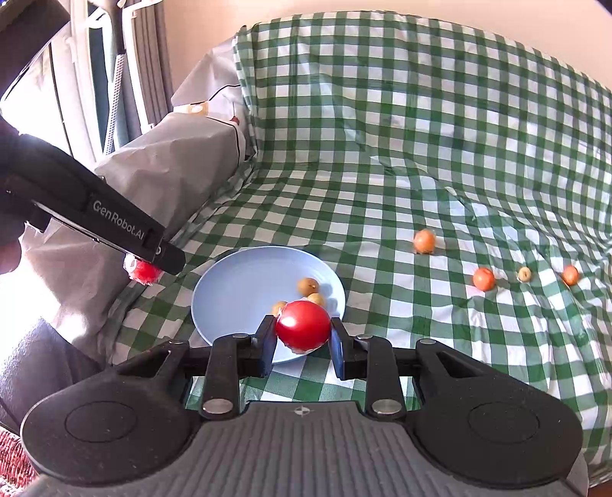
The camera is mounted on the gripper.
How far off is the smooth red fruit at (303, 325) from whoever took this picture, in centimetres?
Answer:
12.5 centimetres
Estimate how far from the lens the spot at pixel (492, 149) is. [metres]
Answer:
0.548 metres
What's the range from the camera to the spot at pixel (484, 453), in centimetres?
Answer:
3.6 centimetres
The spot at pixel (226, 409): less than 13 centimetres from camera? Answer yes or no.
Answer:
yes
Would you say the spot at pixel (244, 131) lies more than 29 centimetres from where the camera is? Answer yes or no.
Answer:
yes
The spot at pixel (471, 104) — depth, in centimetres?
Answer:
52.5 centimetres
